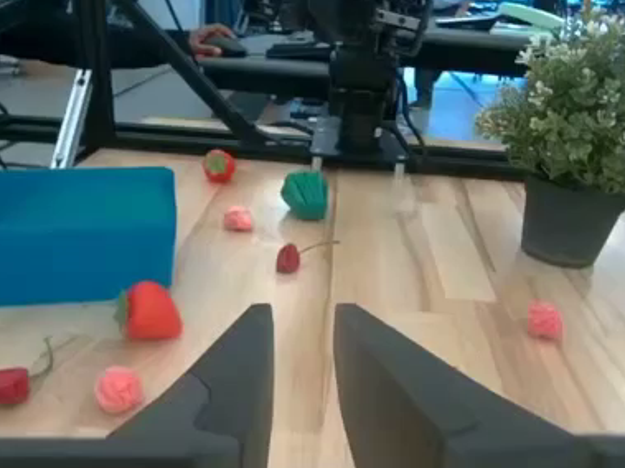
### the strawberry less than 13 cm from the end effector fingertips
no

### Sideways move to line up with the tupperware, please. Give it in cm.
Approximately 15.5 cm left.

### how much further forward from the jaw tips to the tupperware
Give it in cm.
The tupperware: 24.3 cm.

